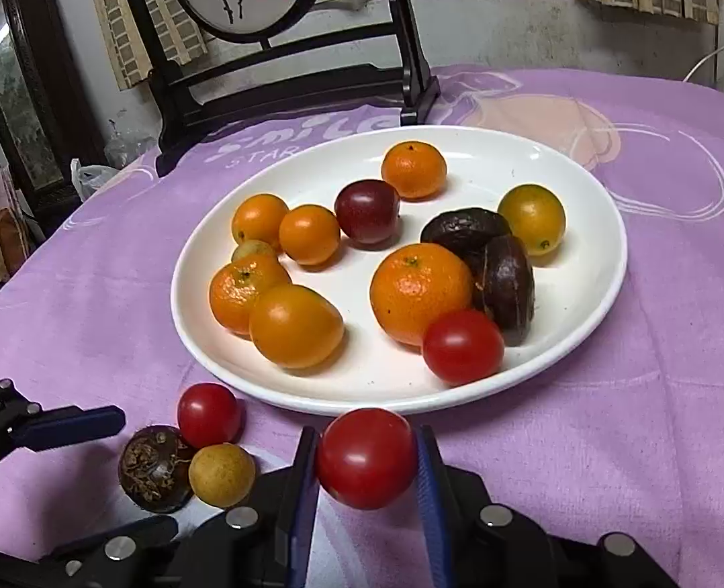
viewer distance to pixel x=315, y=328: 6.7 in.
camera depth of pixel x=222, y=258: 10.2 in.
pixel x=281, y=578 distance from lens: 2.4 in.
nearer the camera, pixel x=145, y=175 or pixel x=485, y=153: Pixel x=485, y=153.
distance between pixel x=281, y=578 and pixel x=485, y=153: 11.6 in.
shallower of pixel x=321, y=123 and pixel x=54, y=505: Pixel x=54, y=505.
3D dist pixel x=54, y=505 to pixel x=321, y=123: 17.3 in.
